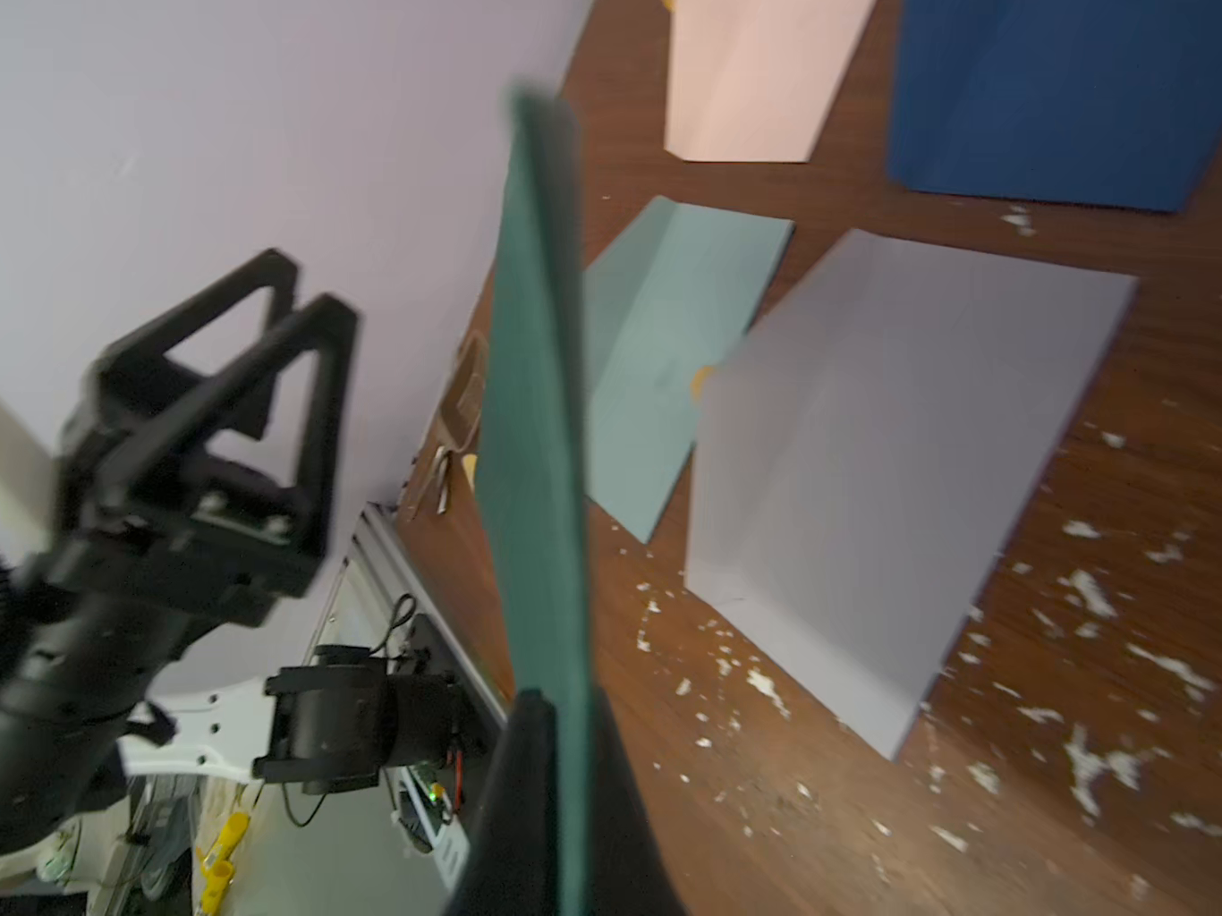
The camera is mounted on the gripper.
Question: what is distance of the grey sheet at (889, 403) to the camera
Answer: 0.341 meters

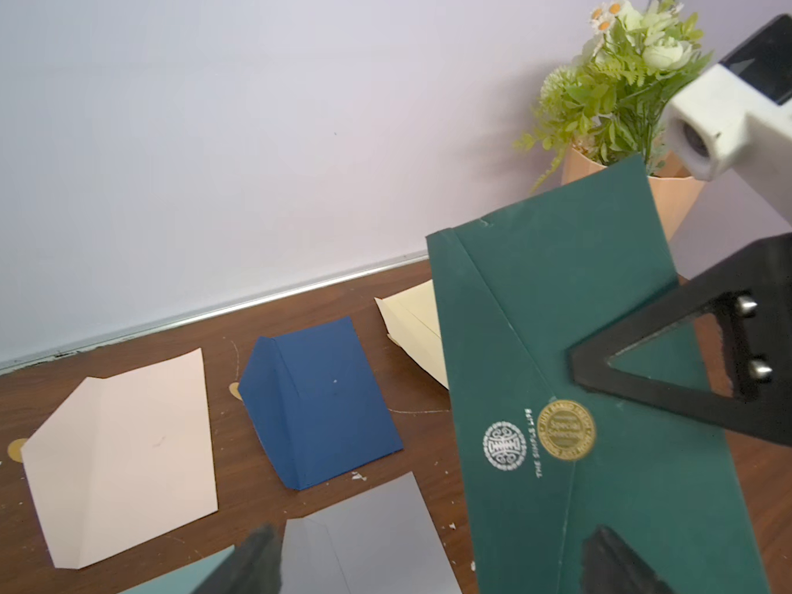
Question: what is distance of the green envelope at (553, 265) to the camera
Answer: 0.183 meters

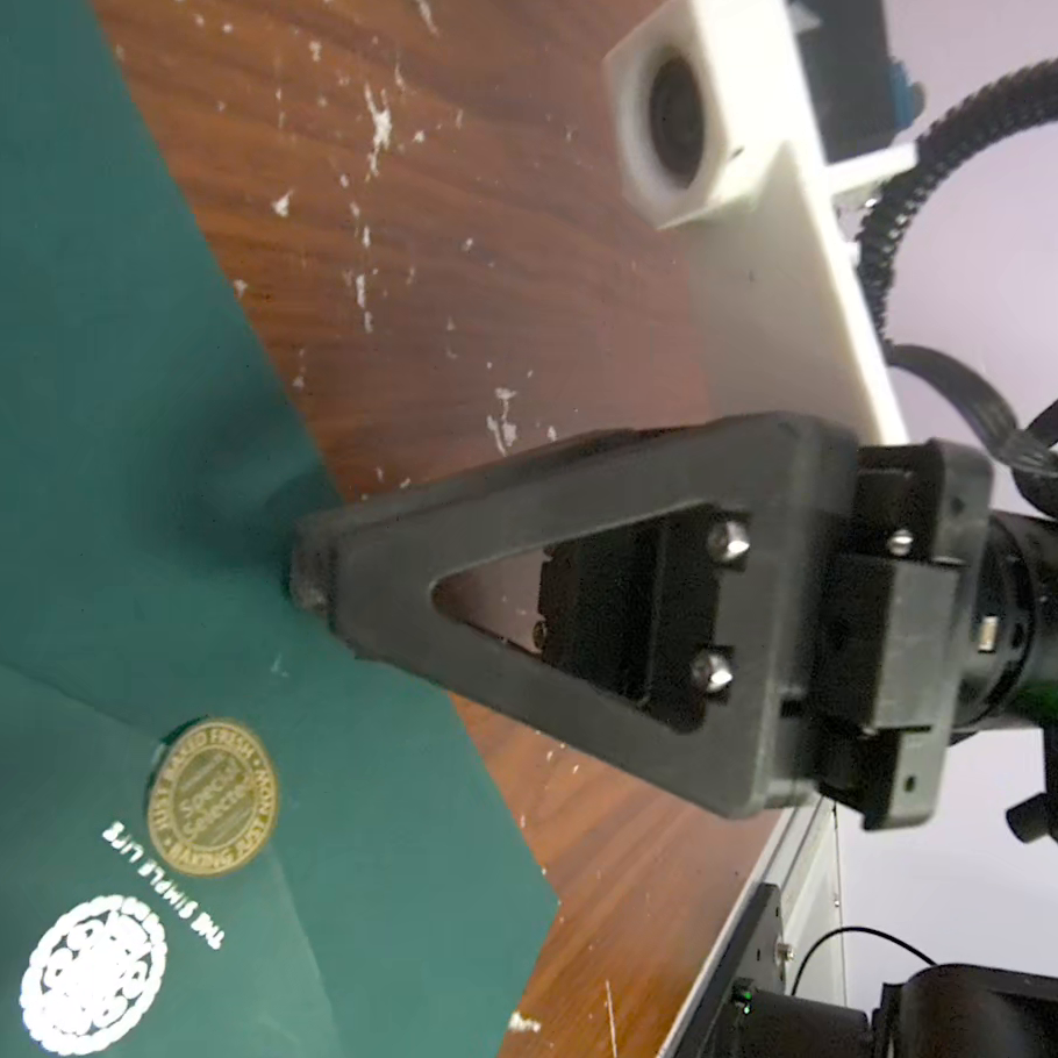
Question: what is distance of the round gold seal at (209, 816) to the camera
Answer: 0.132 meters

